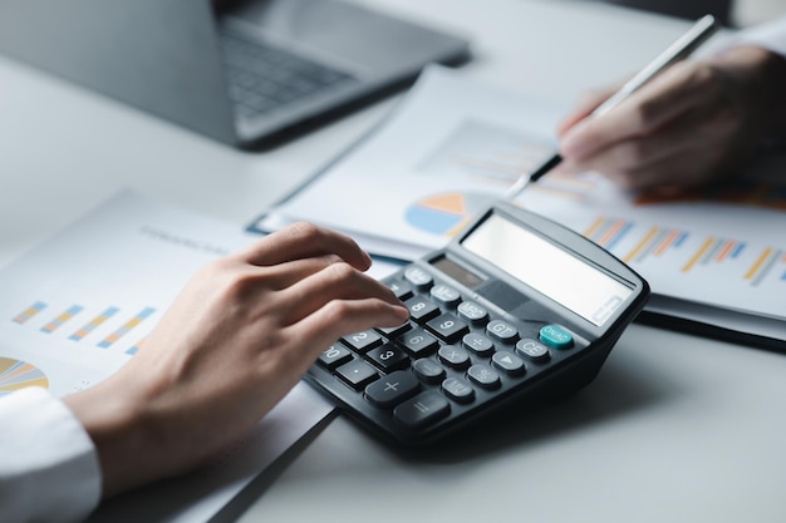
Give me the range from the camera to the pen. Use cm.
69.9 centimeters
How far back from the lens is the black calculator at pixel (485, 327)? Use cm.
57.8 centimeters
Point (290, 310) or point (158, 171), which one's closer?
point (290, 310)
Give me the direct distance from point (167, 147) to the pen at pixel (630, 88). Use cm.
24.0 centimeters
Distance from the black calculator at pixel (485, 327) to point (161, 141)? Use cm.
25.8 centimeters
